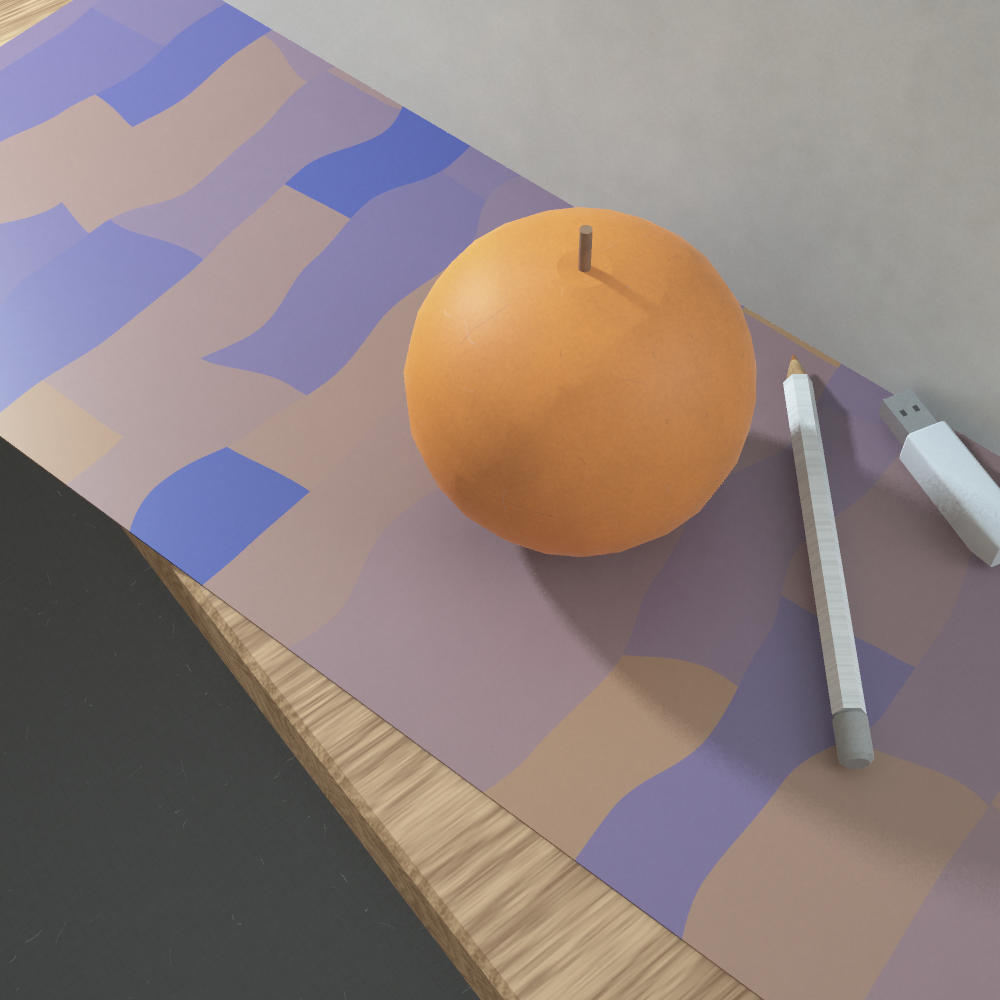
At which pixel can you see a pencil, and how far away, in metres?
[827,574], 0.297 metres

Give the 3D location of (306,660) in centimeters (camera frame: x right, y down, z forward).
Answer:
(-4.2, 3.5, 29.5)

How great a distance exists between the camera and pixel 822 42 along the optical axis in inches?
11.08

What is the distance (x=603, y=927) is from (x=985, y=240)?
0.162m

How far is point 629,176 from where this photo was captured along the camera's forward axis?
0.351 m

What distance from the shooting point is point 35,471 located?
1379 mm

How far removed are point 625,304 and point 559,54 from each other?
10.9 cm

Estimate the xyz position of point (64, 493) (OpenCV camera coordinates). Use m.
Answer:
(-0.440, -0.007, 1.362)

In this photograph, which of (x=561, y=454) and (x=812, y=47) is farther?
(x=812, y=47)

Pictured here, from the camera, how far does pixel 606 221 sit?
27.5 centimetres

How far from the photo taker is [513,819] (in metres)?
0.273

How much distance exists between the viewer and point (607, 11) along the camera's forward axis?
0.319 metres

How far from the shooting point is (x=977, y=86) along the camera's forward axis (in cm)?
26.3

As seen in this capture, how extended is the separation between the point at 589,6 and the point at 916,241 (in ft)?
0.315

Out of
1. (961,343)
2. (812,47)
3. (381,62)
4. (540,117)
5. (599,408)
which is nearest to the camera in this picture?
(599,408)

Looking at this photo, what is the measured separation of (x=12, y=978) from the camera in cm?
108.5

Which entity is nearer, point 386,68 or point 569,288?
point 569,288

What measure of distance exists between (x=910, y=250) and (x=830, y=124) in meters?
0.033
